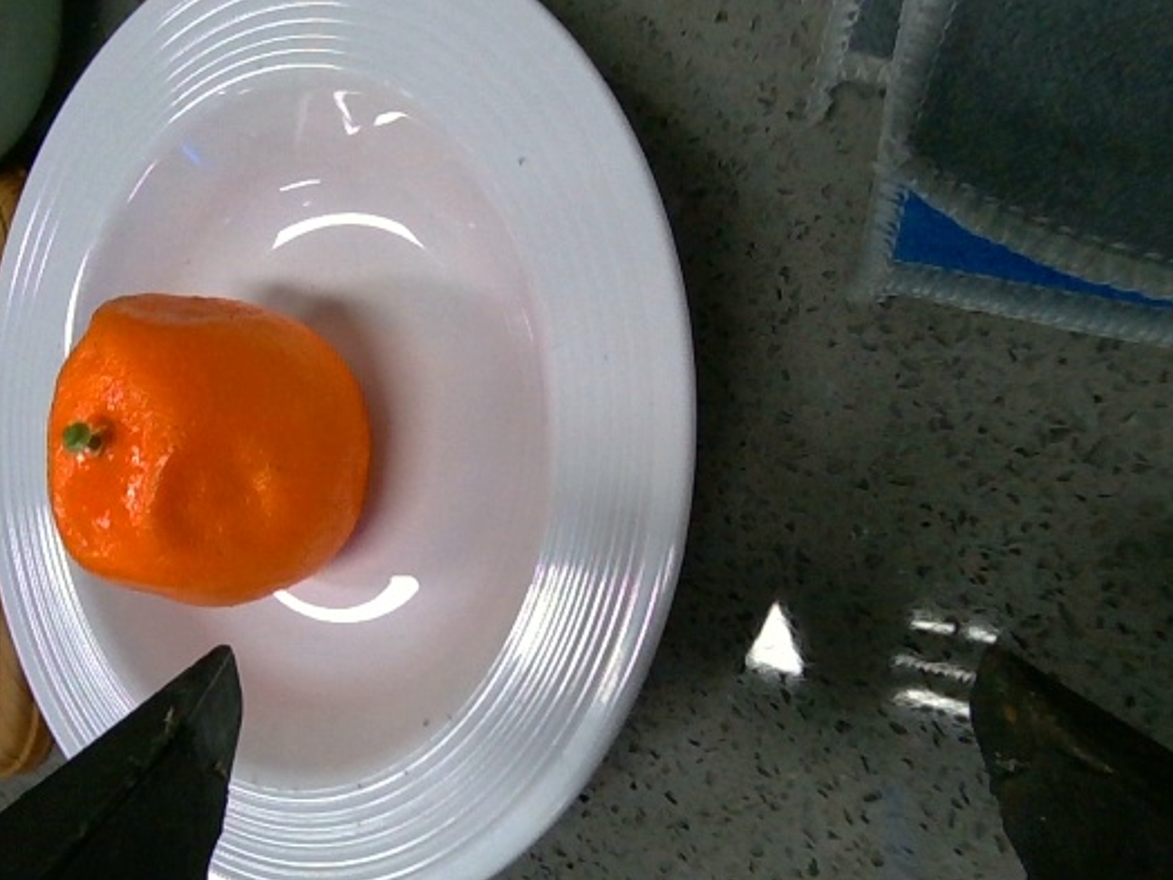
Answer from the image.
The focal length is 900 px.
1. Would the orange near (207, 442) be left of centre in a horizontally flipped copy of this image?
no
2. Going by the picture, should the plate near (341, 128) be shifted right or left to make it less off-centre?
right
